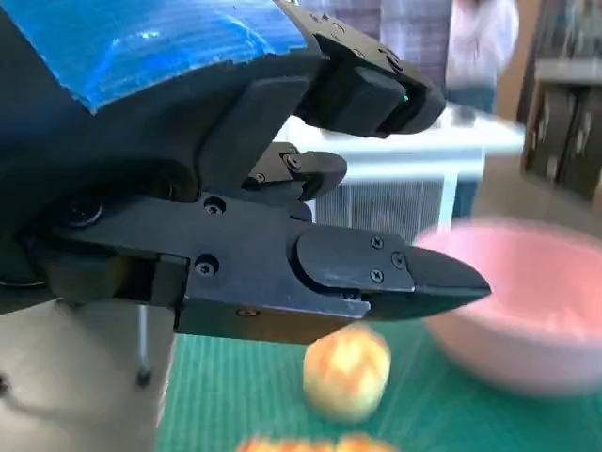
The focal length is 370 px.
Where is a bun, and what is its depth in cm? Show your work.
Position in the image: (346, 367)
Opposite edges: (304, 368), (388, 376)
Size in the image = sqrt((388 - 304)^2 + (376 - 368)^2) = 84 px
Physical size ≈ 7.0 cm
Distance = focal length * physical size / size in the image = 370 * 7.0 / 84 = 30.8 cm
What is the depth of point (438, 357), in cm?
35.0
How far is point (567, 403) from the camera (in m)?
0.304
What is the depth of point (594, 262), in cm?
35.6
